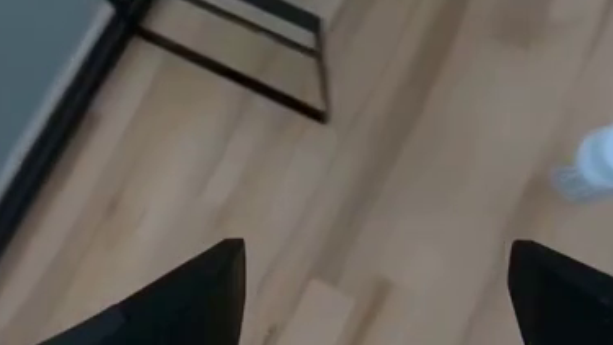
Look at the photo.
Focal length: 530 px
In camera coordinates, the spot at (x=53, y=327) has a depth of 0.461 metres.
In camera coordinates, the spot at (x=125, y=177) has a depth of 0.482 metres.
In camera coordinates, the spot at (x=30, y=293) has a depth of 0.468 metres.
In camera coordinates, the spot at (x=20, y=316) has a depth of 0.464 metres.
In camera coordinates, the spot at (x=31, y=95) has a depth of 1.449 metres.
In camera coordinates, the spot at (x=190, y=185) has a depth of 0.476 metres.
